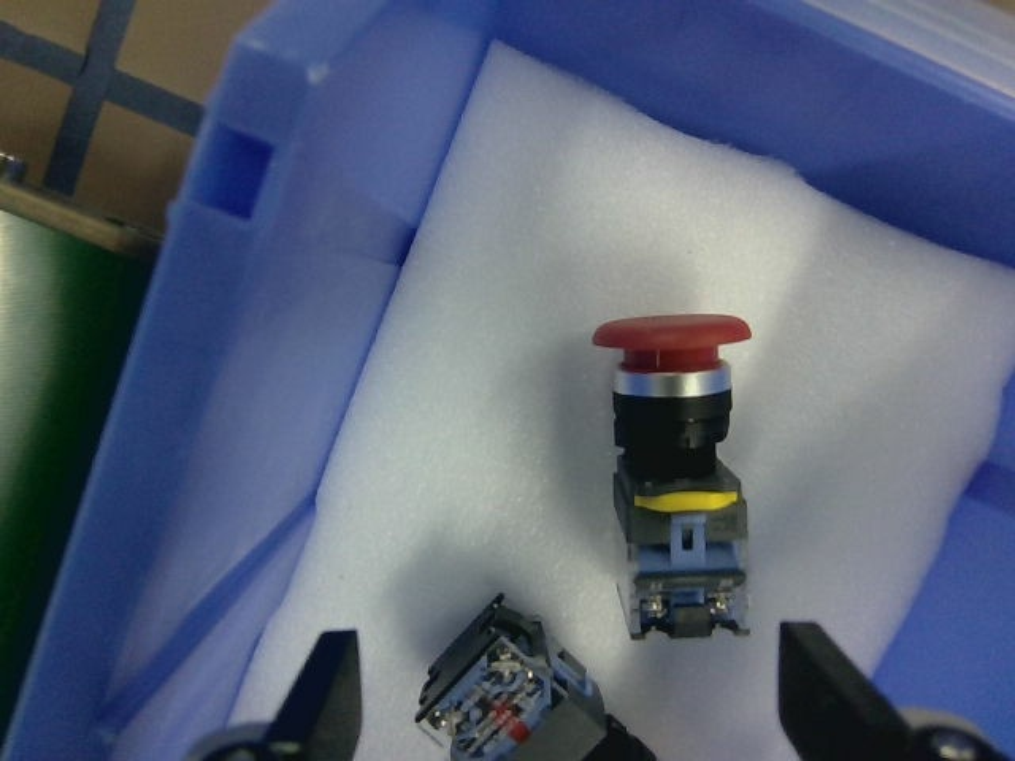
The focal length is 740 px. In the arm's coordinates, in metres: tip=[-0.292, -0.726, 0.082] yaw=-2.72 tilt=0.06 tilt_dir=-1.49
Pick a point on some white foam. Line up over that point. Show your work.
White foam: at (579, 214)
Going straight down, the gripper lands at: (547, 563)
Offset right in the picture ≈ 0.010 m
Offset up in the picture ≈ 0.101 m
Picture right, in the arm's axes = (cos(yaw), sin(yaw)) = (cos(-2.72), sin(-2.72)) = (-0.912, -0.409)
Picture up, in the arm's axes = (-sin(yaw), cos(yaw)) = (0.409, -0.912)
Move = offset right × picture right + offset up × picture up = 0.010 × (-0.912, -0.409) + 0.101 × (0.409, -0.912) = (0.032, -0.096) m
Target = tip + move = (-0.292, -0.726) + (0.032, -0.096) = (-0.260, -0.822) m
Length of the move = √(0.032² + (-0.096)²) = 0.101 m
Lined up before the move (within 0.02 m)? 0.101 ≥ 0.02, so no
